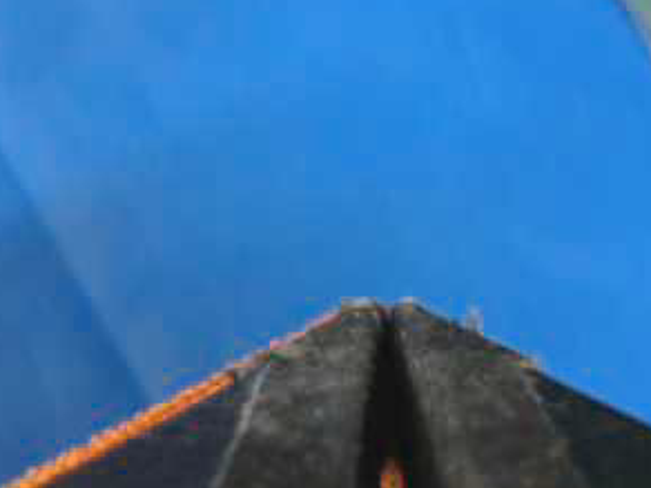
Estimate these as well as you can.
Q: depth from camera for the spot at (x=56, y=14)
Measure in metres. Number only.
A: 0.395
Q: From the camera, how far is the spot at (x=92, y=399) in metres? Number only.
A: 0.345
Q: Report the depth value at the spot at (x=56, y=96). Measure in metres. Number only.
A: 0.383
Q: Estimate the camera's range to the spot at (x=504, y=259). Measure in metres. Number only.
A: 0.363
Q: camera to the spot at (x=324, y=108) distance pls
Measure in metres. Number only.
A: 0.383
